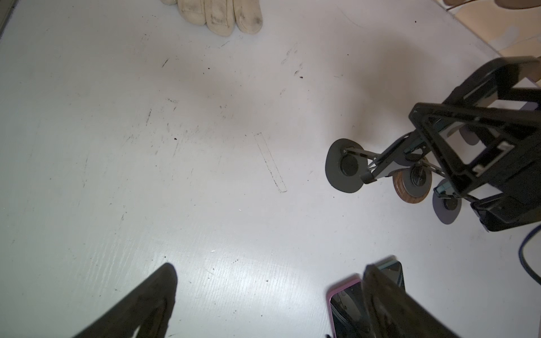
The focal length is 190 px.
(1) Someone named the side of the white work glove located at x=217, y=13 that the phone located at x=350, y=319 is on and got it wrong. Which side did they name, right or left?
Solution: left
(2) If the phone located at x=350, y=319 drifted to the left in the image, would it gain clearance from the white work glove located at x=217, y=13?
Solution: no
